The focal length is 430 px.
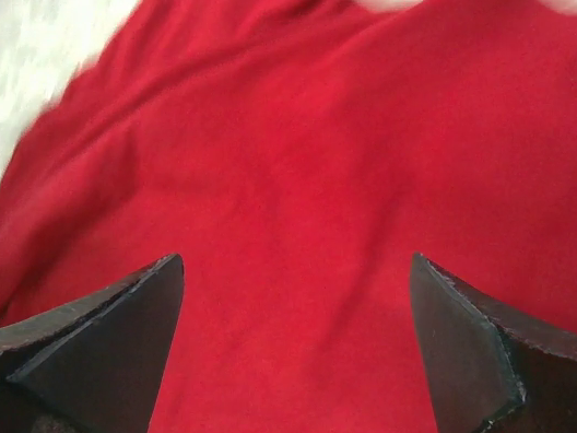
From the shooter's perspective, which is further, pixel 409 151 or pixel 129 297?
pixel 409 151

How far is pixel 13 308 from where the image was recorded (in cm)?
37.2

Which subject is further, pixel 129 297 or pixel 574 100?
pixel 574 100

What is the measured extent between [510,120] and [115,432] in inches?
10.59

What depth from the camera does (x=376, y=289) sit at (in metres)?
0.283

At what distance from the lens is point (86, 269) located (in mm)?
354

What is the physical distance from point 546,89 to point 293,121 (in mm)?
167

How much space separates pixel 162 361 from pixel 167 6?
1.025ft

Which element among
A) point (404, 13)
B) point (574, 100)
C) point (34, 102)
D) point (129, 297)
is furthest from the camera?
point (34, 102)

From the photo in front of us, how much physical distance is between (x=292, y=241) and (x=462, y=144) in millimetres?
131

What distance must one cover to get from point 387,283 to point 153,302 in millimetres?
190

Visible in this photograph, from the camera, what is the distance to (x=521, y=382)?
0.220 feet

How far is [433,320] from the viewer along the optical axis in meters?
0.117

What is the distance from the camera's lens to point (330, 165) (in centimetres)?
29.9

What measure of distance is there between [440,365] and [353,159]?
0.201m

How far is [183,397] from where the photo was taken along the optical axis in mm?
320

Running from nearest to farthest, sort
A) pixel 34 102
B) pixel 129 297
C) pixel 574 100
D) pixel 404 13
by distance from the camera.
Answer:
pixel 129 297
pixel 574 100
pixel 404 13
pixel 34 102

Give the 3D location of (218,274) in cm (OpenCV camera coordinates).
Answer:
(-5.1, 4.3, 31.8)

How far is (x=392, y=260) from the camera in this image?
0.281 meters

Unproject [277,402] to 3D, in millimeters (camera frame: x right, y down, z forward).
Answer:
(-8, 129, 298)

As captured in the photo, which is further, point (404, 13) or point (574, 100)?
point (404, 13)

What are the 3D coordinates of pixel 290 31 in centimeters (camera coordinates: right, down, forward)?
(0.1, -13.7, 31.5)

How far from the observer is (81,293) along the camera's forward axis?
35.5cm
